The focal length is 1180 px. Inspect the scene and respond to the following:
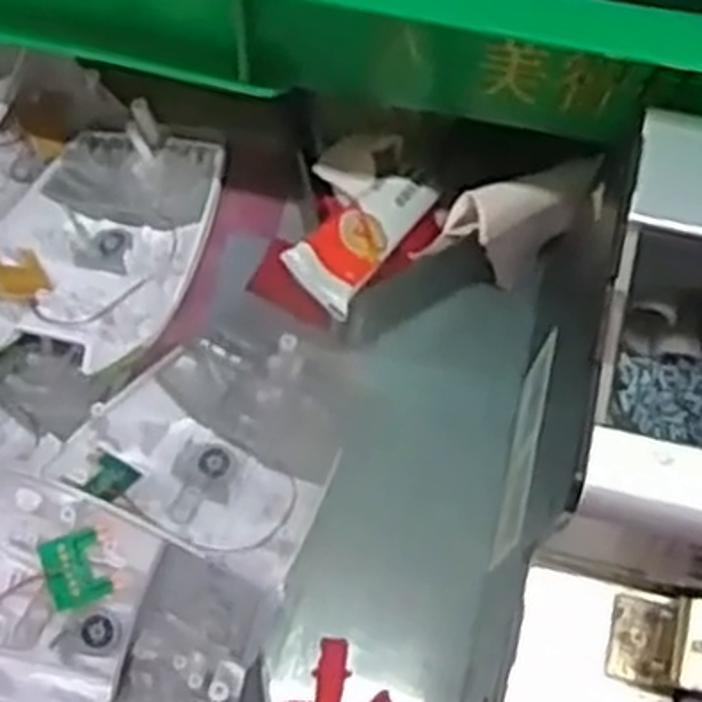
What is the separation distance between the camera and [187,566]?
0.400 metres

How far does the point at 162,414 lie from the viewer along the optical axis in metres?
0.452

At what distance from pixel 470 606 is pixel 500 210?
0.145 m

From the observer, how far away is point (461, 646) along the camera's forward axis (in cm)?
43.3

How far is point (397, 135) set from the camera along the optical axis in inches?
17.91

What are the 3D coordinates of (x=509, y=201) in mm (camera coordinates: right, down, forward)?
(56, -53, 424)

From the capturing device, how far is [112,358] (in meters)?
0.416

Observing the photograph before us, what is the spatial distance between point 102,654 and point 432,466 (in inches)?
5.52

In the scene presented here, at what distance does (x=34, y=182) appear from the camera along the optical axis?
473 mm

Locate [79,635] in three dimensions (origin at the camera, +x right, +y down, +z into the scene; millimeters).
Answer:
(-95, 99, 405)

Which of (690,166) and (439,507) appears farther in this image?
(439,507)

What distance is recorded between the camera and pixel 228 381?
1.497 feet

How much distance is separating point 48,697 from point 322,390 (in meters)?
0.151

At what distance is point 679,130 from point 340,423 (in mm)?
173

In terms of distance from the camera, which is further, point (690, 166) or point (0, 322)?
point (0, 322)

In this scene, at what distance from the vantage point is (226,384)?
17.94 inches

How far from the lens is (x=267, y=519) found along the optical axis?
1.410ft

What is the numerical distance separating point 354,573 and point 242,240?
145 millimetres

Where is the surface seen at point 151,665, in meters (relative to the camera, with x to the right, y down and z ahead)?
(-0.068, 0.107, 0.397)

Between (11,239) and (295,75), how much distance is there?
0.139 m
